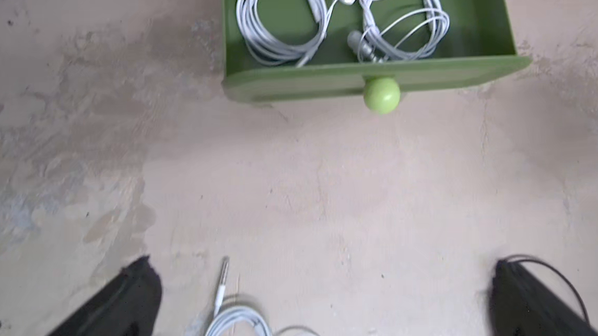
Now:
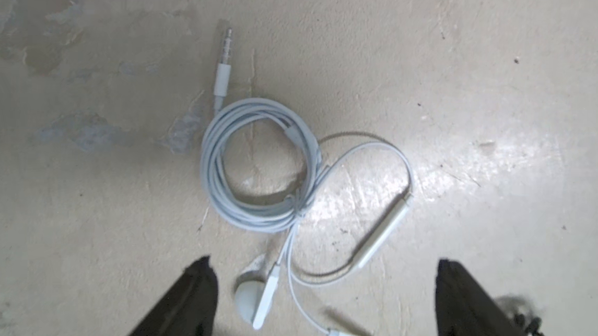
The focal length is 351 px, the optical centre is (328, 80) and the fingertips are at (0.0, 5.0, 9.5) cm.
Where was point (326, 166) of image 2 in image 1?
out of view
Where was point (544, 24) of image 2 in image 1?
[394, 253]
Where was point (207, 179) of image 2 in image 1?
out of view
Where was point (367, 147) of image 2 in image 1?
out of view
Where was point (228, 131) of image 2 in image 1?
[219, 330]
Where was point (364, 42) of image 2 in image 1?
[300, 267]
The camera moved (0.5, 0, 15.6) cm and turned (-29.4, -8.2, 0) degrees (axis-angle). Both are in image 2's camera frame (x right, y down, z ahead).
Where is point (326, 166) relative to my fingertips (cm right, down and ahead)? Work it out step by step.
Same point in image 1: out of view, so can't triangulate
Estimated depth ≈ 15.2 cm
Right of the camera ≈ -0.1 cm
Down from the camera ≈ 3.5 cm
Offset = (right, down, depth) - fingertips = (-0.1, 3.5, 15.2) - (0.0, 5.0, 9.5) = (-0.1, -1.5, 5.7) cm
Would the fingertips close on that exact spot? no
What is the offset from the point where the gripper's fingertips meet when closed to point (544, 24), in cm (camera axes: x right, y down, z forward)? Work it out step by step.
Same point in image 1: (394, 253)
Lens distortion: small
Without the rotation = (394, 253) rotated by (29.4, 8.2, 0) degrees = (439, 63)
Parallax in x = 439 - 544 = -105 px
Pixels from centre = 439 - 328 = 111 px
Depth = (focal length * move right - pixels from centre * move ahead) / parallax = (351 * 0.5 - 111 * 15.6) / (-105) = (175.5 - 1731.6) / (-105) = -1556.1 / (-105) = 14.8 cm
Right of the camera ≈ 9.2 cm
Down from the camera ≈ -2.2 cm
Offset = (right, down, depth) - fingertips = (9.2, -2.2, 14.8) - (0.0, 5.0, 9.5) = (9.2, -7.2, 5.3) cm
Would the fingertips close on that exact spot? no
